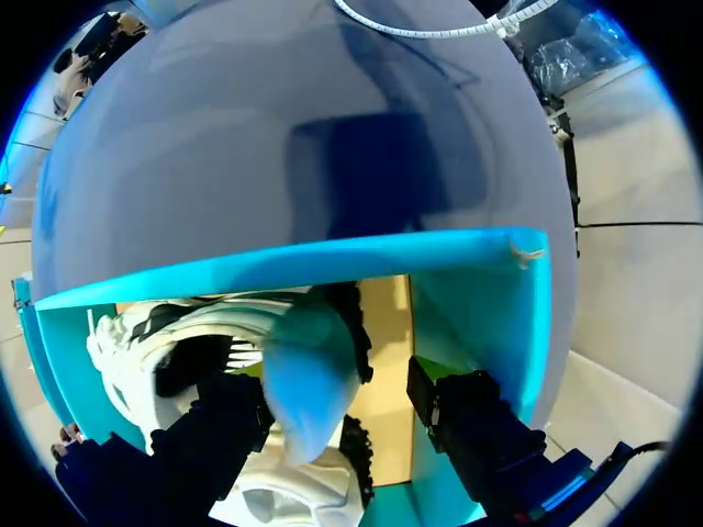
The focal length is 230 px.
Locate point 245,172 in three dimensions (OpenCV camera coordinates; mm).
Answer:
(-93, -85, 180)

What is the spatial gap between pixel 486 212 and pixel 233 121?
258 mm

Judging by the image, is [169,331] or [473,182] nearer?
[169,331]

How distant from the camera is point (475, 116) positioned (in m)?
0.175

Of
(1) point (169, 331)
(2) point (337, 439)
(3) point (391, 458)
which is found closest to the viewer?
(1) point (169, 331)

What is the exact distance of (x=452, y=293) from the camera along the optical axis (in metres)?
0.100

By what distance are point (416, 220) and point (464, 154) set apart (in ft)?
0.275

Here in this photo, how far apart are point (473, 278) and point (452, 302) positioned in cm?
2.8

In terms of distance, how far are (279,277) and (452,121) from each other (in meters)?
0.224

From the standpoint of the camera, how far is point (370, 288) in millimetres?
182

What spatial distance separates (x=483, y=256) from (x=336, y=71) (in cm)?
23.7

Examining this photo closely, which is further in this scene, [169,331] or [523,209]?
[523,209]

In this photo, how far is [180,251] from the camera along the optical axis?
7.26 inches

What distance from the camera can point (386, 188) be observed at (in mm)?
181

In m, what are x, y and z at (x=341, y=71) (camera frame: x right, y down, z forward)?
(-0.009, -0.199, 0.172)

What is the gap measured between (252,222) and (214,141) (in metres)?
0.101

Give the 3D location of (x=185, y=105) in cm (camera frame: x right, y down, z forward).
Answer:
(-19.7, -19.5, 17.2)

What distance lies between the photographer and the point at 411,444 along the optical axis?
192mm

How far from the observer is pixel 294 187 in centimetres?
18.1

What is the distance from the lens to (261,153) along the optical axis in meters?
0.178

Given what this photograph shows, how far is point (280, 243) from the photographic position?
7.23 inches

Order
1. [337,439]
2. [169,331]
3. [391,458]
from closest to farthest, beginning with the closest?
[169,331] < [337,439] < [391,458]

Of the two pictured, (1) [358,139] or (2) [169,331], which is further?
(1) [358,139]
